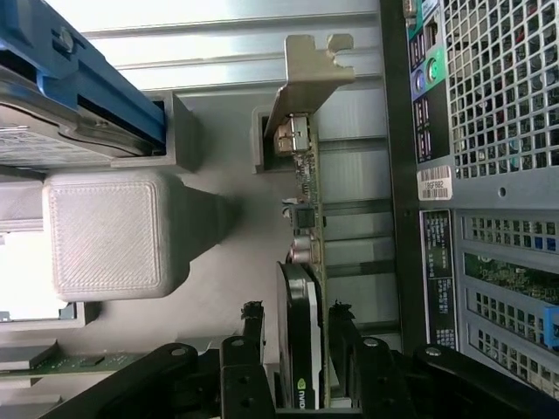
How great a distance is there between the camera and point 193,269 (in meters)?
0.213

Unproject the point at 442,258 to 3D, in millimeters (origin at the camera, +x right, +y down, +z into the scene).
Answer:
(97, 27, 203)

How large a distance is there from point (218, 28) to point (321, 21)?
0.065 metres

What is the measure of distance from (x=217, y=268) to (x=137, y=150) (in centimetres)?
8.7

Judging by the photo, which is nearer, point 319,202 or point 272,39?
point 319,202

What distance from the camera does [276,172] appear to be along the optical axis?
21.3cm

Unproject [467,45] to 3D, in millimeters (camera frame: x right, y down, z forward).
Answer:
(80, -71, 144)

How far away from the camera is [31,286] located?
0.194 metres

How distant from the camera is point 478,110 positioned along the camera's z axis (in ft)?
0.467

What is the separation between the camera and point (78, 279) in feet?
0.240

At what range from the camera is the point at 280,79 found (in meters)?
0.216

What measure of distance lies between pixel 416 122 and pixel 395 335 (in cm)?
13.2

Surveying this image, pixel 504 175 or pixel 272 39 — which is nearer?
pixel 504 175

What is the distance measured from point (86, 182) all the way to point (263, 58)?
172 mm

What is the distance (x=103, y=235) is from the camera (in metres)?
0.073

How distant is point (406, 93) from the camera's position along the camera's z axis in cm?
19.9

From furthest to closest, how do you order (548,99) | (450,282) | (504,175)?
1. (450,282)
2. (504,175)
3. (548,99)
